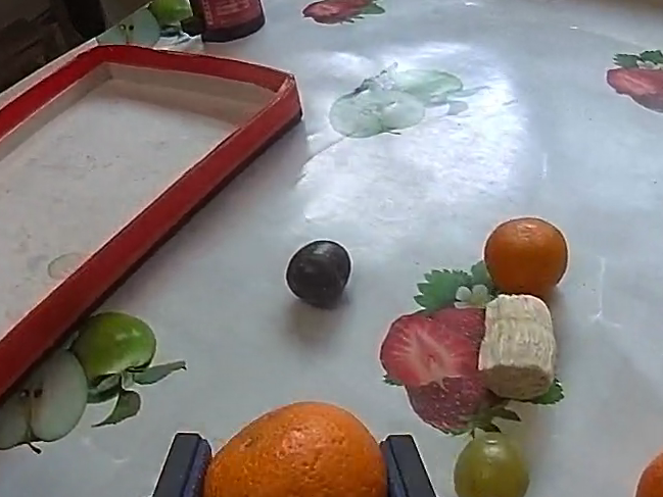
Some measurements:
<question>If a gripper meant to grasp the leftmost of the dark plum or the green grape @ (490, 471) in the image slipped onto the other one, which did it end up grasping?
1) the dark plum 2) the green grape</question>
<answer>2)</answer>
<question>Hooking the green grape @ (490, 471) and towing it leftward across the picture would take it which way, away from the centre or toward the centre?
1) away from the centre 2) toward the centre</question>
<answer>2)</answer>
